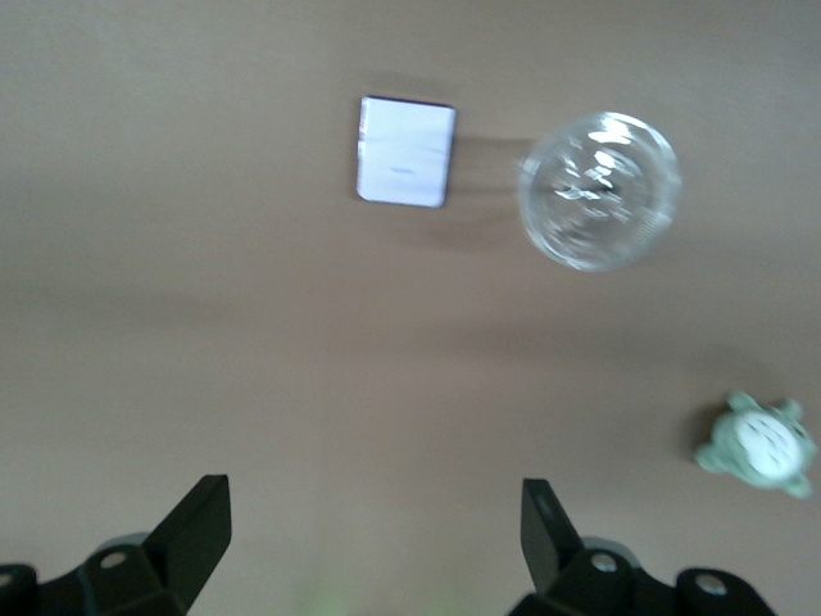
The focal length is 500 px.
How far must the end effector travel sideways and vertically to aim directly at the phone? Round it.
0 inches right and 7 inches up in the gripper's frame.
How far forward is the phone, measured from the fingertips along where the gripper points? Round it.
11 inches or so.
